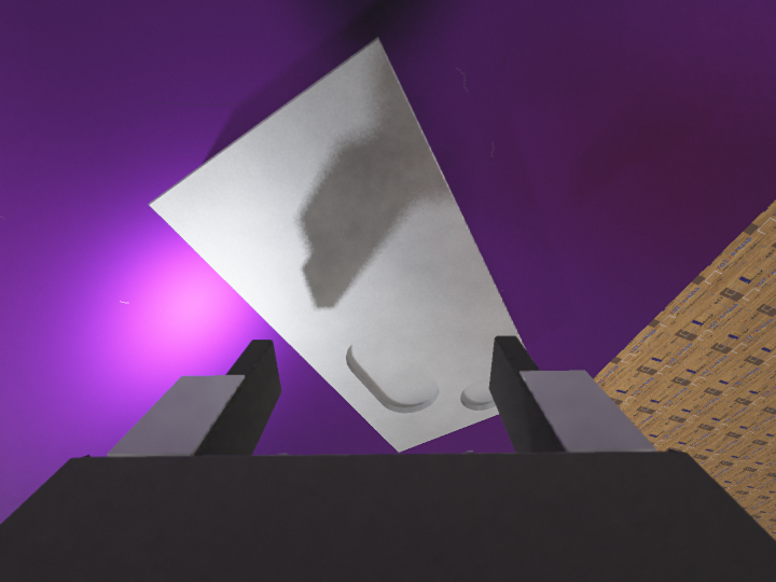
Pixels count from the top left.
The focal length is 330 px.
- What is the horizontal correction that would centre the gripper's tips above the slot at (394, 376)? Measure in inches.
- 1.3 inches.
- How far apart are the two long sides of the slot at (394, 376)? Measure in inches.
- 1.2 inches.
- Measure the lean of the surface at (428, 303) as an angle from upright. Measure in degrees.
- 90°.
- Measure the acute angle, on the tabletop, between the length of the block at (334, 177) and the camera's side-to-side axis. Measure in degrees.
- 60°.
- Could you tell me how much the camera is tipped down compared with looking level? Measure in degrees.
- 57°.
